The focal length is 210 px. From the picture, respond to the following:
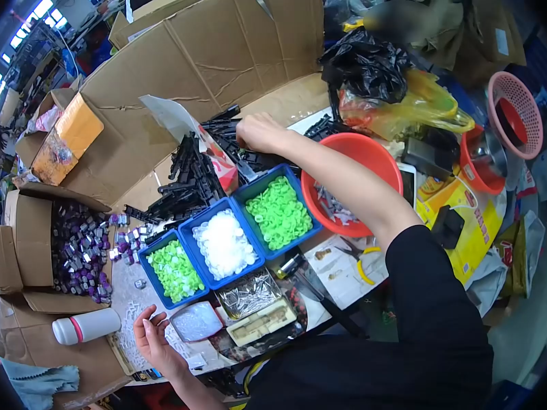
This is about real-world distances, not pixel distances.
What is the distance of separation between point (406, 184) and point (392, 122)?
11.11 inches

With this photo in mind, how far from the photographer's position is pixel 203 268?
0.367m

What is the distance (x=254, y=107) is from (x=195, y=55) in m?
0.206

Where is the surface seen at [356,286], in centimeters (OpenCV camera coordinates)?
(16.7, 16.6, 37.9)

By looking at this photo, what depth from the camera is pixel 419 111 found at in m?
0.297

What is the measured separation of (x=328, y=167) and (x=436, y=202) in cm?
32.4

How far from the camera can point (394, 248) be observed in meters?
0.216

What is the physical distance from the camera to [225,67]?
0.375m

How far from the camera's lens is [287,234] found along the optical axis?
38.2 cm

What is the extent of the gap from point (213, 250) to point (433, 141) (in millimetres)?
557

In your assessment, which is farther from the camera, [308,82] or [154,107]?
[308,82]

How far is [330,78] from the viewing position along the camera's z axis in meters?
0.459

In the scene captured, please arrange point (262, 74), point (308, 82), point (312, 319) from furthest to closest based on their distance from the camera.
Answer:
1. point (308, 82)
2. point (262, 74)
3. point (312, 319)

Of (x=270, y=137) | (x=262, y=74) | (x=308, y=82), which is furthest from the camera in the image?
(x=308, y=82)

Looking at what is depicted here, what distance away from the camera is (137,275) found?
42.3 cm

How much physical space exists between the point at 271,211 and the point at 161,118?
1.036 ft

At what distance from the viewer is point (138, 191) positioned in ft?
1.530

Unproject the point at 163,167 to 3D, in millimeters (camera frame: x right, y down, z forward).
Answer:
(-278, -95, 474)

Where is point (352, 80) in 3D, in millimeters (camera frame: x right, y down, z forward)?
(185, -287, 399)

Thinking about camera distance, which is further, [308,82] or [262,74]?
[308,82]

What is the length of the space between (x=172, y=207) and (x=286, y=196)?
0.249 m

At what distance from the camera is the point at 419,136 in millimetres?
407

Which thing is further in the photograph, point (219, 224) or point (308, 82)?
point (308, 82)
